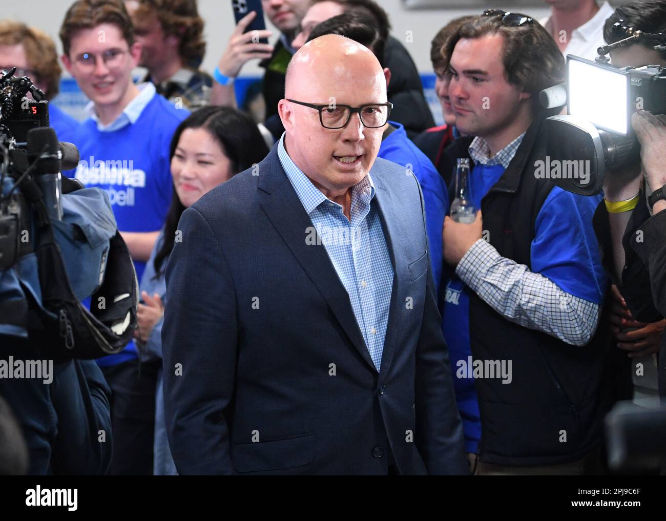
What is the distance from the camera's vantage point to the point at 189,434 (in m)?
1.88

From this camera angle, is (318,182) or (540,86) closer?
(318,182)

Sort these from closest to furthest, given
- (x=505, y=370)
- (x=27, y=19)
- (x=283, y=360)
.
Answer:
1. (x=283, y=360)
2. (x=505, y=370)
3. (x=27, y=19)

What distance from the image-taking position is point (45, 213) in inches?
64.8

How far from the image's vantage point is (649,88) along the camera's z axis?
1.94 metres

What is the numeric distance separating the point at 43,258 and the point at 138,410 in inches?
53.3

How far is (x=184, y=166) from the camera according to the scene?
2820 mm

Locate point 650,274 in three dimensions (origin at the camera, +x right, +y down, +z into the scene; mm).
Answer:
(666, 29, 1902)

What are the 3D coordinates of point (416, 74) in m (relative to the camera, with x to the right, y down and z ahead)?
(0.30, -0.68, 3.30)

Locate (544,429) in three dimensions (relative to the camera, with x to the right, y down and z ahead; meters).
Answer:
(0.53, 0.42, 2.27)

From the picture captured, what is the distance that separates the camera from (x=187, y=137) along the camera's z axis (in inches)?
112

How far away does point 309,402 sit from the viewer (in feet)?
6.28

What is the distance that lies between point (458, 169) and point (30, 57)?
1971mm

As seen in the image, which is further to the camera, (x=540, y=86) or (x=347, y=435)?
(x=540, y=86)

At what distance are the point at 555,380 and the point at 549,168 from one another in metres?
0.53

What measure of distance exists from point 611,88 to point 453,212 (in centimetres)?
56

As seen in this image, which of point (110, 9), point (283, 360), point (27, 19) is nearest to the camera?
point (283, 360)

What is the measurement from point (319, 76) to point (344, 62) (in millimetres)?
58

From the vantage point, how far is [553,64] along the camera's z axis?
2443 mm

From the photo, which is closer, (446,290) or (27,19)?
(446,290)

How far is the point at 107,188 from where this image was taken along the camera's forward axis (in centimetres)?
313

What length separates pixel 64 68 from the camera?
4.88 meters

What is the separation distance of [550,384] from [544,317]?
18 cm
